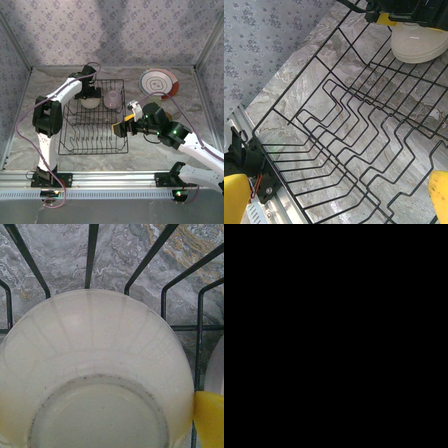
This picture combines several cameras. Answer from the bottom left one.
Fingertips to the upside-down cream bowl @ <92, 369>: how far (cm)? The fingertips are 3.1 centimeters from the upside-down cream bowl @ <92, 369>.
